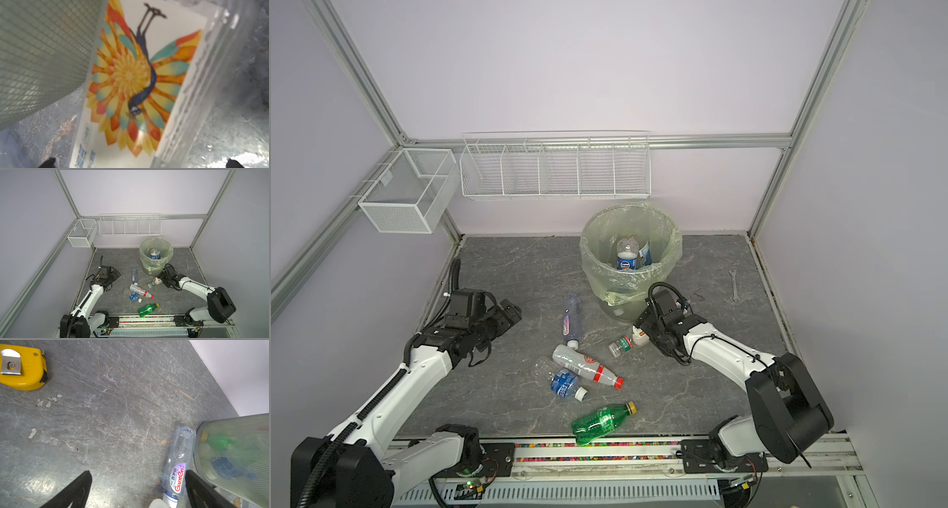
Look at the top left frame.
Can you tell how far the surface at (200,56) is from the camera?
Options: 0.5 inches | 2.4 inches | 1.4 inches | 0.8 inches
2.4 inches
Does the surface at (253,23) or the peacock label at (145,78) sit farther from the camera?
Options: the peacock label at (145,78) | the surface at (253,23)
the surface at (253,23)
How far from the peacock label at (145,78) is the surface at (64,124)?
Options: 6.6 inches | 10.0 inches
6.6 inches
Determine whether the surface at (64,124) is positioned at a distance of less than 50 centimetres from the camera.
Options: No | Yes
Yes
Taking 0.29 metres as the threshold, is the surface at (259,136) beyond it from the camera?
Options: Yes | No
No
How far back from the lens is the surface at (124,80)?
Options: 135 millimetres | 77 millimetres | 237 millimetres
77 millimetres
